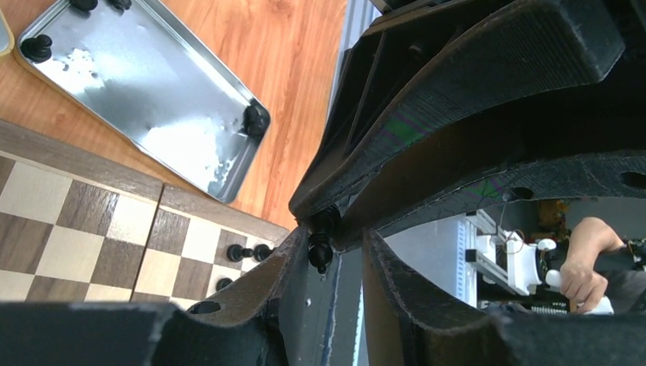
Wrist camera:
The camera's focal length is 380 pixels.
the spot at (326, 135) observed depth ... 157 millimeters
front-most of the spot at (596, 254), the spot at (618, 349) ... the spot at (618, 349)
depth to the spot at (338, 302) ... 466 millimeters
